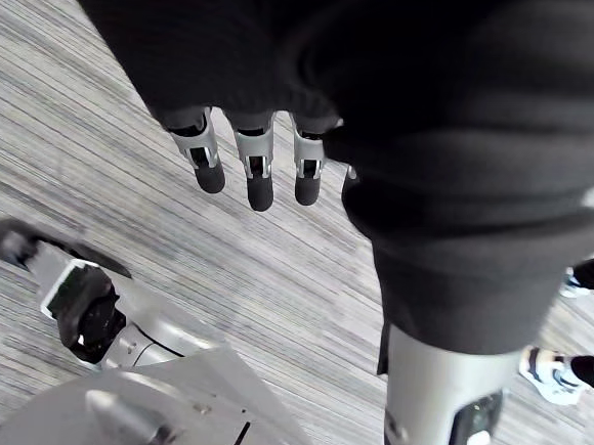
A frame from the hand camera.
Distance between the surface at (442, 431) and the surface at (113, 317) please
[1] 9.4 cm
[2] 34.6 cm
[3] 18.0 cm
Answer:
2
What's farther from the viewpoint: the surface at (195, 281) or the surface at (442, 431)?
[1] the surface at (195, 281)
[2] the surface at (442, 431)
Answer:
1
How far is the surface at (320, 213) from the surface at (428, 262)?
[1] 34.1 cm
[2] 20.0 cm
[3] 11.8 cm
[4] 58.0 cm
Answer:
4
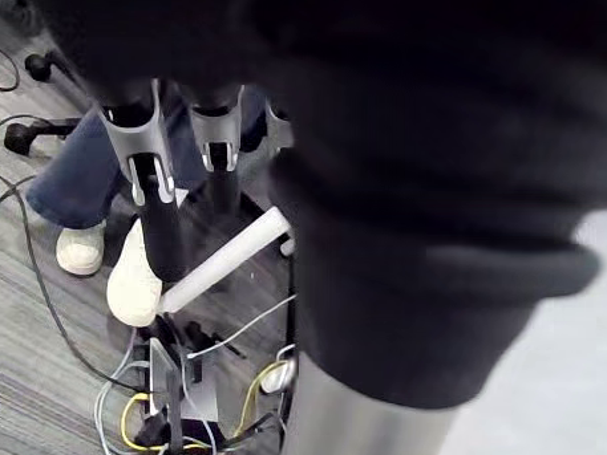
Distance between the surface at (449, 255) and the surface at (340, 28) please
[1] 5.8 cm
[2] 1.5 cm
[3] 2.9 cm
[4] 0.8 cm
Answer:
3
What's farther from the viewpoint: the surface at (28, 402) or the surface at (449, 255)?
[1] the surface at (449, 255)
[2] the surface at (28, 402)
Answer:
2
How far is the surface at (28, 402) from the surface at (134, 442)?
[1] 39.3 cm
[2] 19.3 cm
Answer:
2
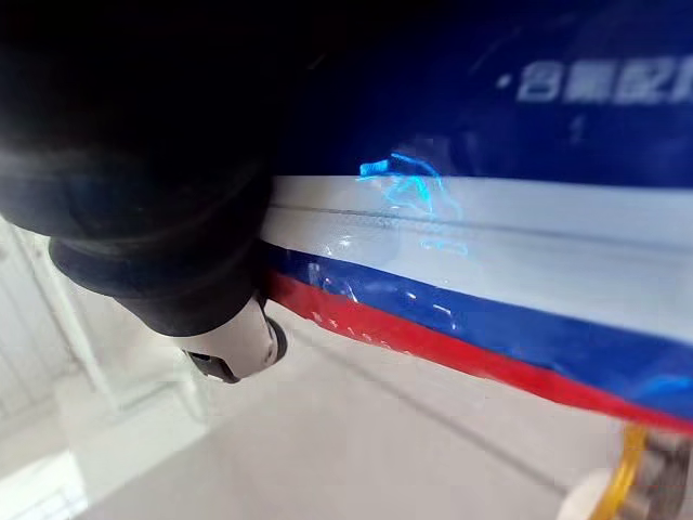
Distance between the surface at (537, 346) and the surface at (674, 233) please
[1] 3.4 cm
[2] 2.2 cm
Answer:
2
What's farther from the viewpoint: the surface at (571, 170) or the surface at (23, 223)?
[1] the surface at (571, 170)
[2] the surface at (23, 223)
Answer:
2
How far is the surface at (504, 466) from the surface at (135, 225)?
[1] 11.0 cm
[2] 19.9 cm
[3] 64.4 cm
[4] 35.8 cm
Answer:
3
